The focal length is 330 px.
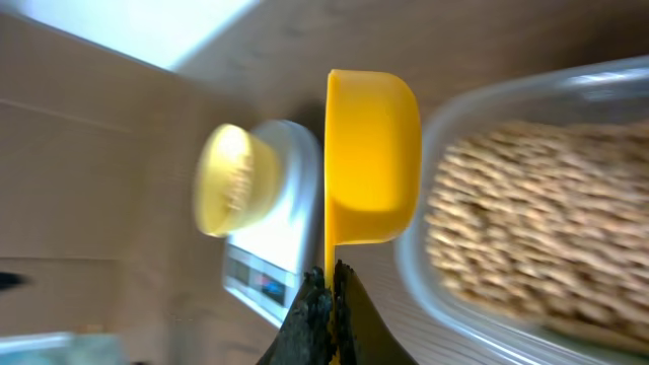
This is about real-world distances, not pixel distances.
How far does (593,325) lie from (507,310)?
0.096 ft

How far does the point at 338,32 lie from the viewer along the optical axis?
0.388m

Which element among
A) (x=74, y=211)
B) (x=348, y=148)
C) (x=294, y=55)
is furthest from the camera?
(x=74, y=211)

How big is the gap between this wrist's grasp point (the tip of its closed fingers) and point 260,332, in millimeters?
338

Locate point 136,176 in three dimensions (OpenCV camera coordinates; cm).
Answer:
(-56.8, -1.2, 100.8)

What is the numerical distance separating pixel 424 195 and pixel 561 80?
0.081m

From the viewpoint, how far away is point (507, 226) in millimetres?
159

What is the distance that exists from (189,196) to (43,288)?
57.1 cm

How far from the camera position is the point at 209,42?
0.781 meters

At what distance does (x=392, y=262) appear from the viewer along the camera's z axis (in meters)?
0.267

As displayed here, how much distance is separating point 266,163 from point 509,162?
0.734 feet

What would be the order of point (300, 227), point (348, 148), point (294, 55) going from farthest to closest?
point (294, 55) → point (300, 227) → point (348, 148)

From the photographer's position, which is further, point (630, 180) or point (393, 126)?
point (630, 180)

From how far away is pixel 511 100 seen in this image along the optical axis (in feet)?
0.505

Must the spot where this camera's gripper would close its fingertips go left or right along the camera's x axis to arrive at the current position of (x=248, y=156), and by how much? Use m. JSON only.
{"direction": "left", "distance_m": 0.069}

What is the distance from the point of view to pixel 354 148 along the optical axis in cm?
9.6

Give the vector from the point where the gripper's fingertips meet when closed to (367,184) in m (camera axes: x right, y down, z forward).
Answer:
(0.014, -0.034, 0.002)

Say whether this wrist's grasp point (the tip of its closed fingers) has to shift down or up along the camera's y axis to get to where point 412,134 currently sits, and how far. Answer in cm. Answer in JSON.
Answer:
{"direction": "up", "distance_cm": 4.9}

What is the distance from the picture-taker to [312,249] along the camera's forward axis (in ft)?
1.113

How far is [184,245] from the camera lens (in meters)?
0.641

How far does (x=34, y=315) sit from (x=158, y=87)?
2.368 feet

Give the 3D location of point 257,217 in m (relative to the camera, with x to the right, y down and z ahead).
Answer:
(-0.065, 0.037, 0.333)

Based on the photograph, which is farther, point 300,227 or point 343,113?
point 300,227

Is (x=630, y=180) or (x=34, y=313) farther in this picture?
(x=34, y=313)

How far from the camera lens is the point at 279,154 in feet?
1.155

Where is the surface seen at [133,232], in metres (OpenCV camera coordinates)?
(-0.571, 0.158, 0.997)

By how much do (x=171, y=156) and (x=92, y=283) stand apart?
1.543 feet
